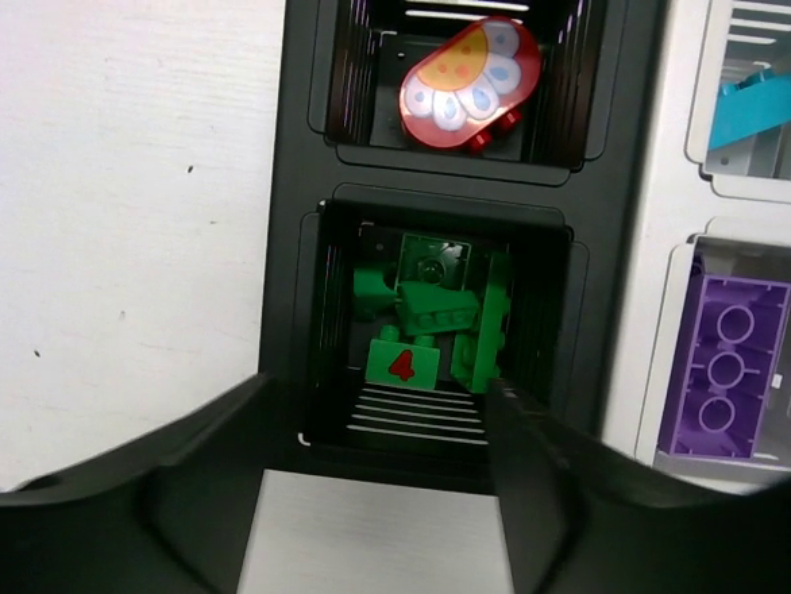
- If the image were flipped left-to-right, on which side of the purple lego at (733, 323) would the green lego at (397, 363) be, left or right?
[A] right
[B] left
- [A] right
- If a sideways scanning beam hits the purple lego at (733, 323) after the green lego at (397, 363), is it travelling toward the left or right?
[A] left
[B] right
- [B] right
